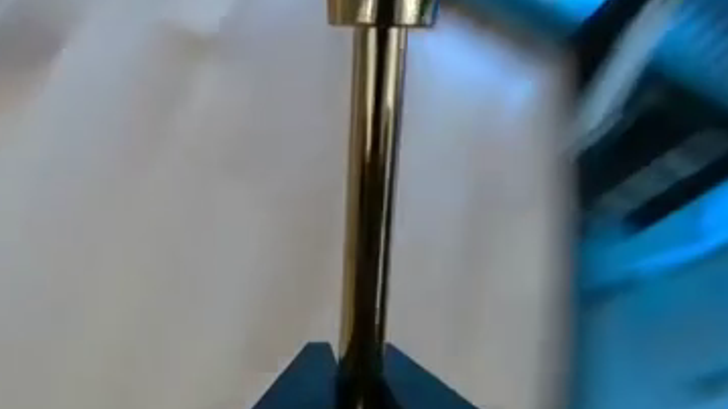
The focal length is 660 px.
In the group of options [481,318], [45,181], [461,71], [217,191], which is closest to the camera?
[45,181]

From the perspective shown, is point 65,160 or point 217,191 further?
point 217,191

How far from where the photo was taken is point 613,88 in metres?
0.657

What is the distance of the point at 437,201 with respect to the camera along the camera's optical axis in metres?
0.533

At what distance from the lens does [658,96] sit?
75.0 centimetres

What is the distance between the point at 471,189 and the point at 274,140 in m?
0.170

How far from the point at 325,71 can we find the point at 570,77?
27.5 centimetres

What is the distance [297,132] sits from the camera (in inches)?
20.06

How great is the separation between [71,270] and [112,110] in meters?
0.127

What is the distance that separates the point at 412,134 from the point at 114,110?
9.49 inches

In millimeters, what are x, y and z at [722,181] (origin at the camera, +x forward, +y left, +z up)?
(804, -405, 24)

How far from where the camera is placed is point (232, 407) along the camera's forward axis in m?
0.380

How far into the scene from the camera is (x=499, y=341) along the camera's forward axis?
49.1cm

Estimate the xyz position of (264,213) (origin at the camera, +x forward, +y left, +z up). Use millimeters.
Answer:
(459, 71, -7)

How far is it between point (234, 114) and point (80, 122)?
11.3 cm

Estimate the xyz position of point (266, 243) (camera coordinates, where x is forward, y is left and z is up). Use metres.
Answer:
(0.447, 0.068, -0.027)

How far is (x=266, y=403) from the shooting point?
0.253ft

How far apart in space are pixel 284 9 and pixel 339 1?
0.512 m

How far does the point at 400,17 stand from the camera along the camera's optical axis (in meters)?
0.084

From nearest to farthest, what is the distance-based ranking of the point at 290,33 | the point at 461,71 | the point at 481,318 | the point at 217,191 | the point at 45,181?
the point at 45,181, the point at 217,191, the point at 481,318, the point at 290,33, the point at 461,71

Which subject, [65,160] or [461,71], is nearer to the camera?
[65,160]

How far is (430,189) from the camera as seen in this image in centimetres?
53.9
